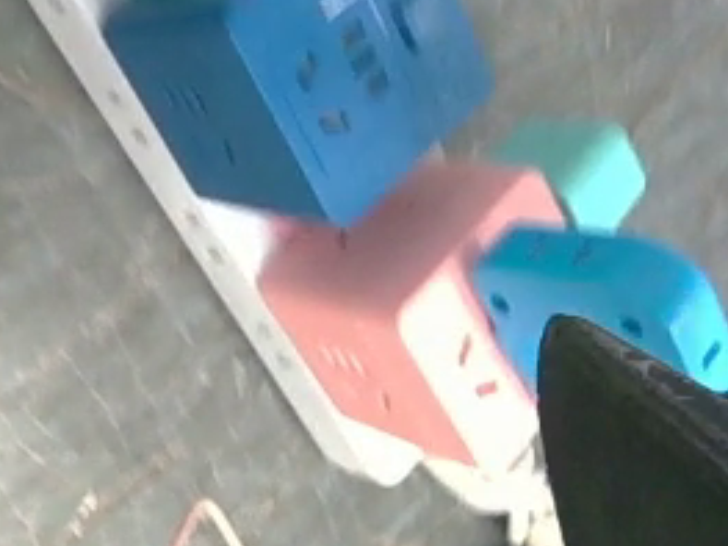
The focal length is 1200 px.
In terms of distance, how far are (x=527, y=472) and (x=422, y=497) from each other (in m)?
0.05

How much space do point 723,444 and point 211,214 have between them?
227 mm

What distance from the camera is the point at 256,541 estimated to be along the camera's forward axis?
0.38 meters

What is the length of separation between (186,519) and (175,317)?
6.3 cm

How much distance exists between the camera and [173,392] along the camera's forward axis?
0.35 m

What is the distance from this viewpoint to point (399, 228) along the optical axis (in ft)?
1.02

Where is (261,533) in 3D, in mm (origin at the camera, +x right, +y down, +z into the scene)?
(-34, 82, 385)

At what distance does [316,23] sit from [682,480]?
170 millimetres

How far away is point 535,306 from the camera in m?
0.28

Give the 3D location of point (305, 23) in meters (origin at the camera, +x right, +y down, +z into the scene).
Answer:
(-0.013, -0.054, 0.257)

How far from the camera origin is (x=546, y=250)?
28.1 centimetres

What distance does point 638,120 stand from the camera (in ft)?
1.58

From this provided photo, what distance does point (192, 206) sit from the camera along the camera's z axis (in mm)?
322

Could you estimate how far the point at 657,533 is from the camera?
0.382ft

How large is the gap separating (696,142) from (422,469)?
0.19 meters

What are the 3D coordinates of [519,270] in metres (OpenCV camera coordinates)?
(0.034, -0.001, 0.282)

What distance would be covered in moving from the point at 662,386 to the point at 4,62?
9.10 inches

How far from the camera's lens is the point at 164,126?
286 millimetres
